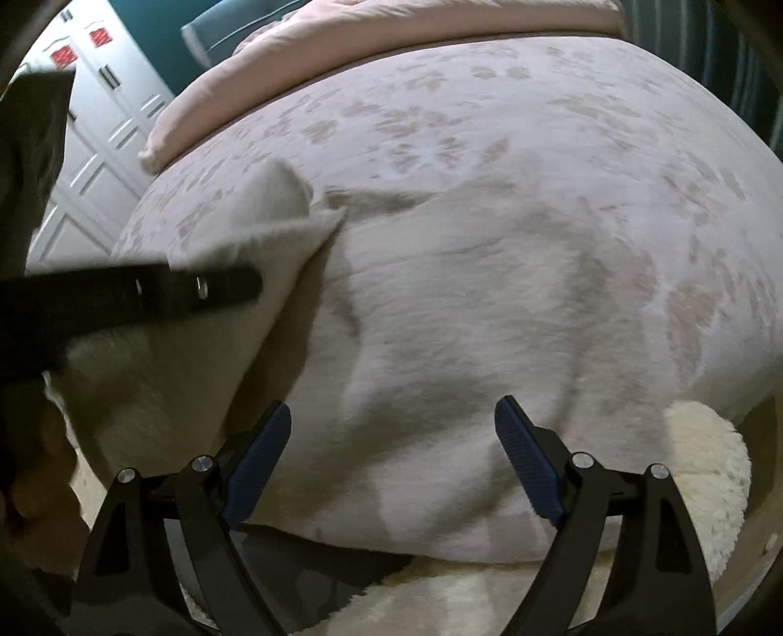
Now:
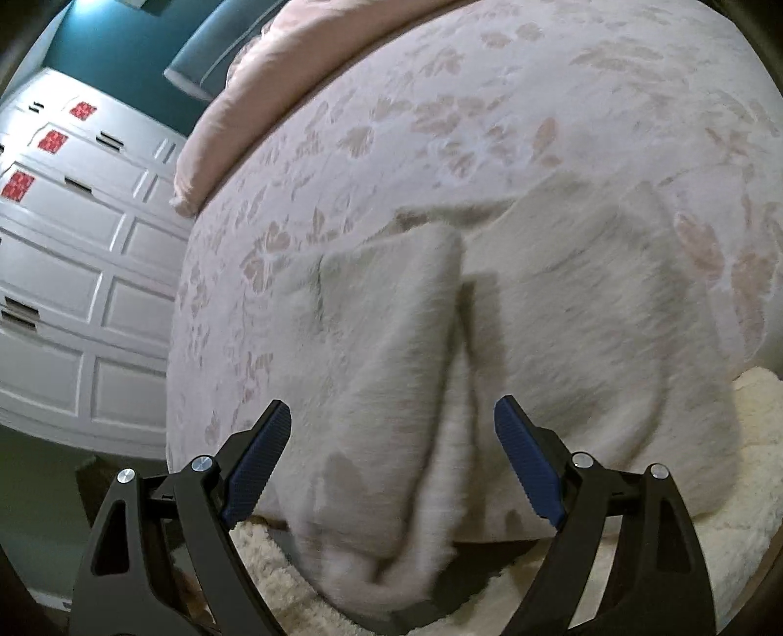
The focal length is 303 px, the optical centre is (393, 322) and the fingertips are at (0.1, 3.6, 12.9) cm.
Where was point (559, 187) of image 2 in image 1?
[488, 185]
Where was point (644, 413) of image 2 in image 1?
[547, 413]
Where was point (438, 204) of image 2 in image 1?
[367, 188]
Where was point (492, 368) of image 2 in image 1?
[367, 334]
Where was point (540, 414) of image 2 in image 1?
[417, 393]
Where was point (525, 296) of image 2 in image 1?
[424, 274]
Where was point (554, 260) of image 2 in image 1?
[465, 244]
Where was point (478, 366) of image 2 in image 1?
[355, 332]
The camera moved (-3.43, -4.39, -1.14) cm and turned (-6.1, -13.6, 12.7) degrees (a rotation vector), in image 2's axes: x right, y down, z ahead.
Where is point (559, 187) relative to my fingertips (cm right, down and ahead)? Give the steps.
Match in image 1: (488, 185)
Lens distortion: too large to triangulate
Estimated depth ≈ 20.6 cm
Right of the camera ≈ 13.8 cm
Down from the camera ≈ -11.3 cm
Offset = (right, down, depth) − fingertips = (13.8, -11.3, 20.6) − (0.1, 3.6, 12.9) = (13.7, -14.9, 7.7) cm
If I closed now, would that point be between the fingertips? no
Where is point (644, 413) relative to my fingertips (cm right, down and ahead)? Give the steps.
Match in image 1: (547, 413)
Lens distortion: too large to triangulate
Estimated depth ≈ 12.5 cm
Right of the camera ≈ 14.7 cm
Down from the camera ≈ 5.3 cm
Offset = (right, down, depth) − fingertips = (14.7, 5.3, 12.5) − (0.1, 3.6, 12.9) = (14.6, 1.7, -0.4) cm
If I closed now, would that point be between the fingertips? no
